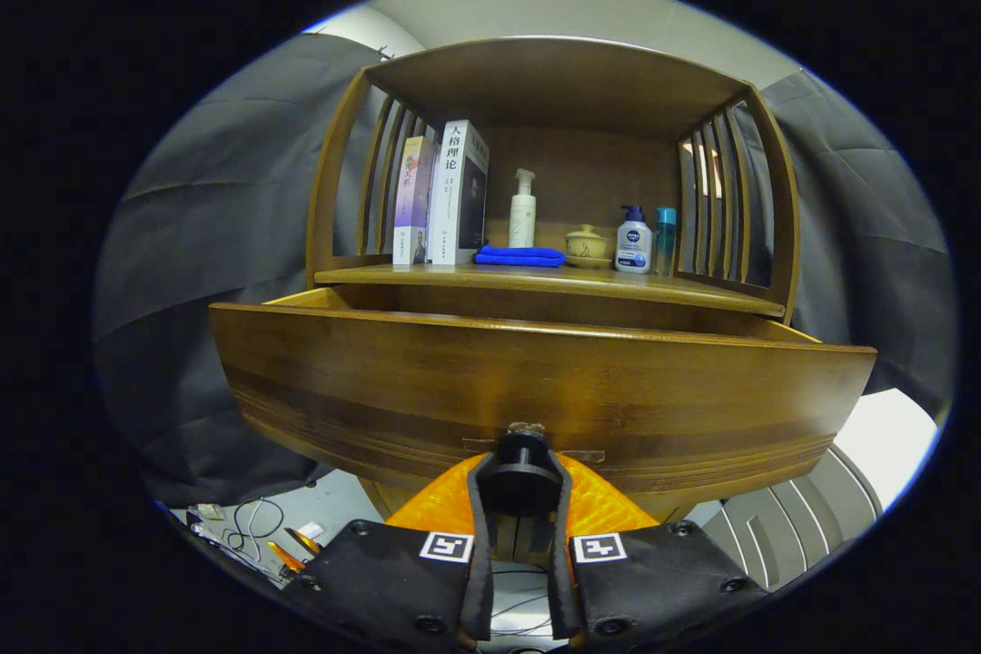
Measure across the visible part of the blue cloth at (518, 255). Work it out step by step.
Actual size ≈ 13.6 cm
Endpoints: (476, 254), (565, 258)
Size in pixels = √((565 - 476)² + (258 - 254)²) = 89 px
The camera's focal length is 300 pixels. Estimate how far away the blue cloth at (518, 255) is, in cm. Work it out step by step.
Depth = focal length · actual size / size in pixels = 300 · 13.6 / 89 = 45.8 cm
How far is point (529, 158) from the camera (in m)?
0.512
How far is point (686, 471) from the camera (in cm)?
14.6
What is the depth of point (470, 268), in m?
0.339
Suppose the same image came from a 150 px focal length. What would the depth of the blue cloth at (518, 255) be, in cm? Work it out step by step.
Depth = focal length · actual size / size in pixels = 150 · 13.6 / 89 = 22.9 cm
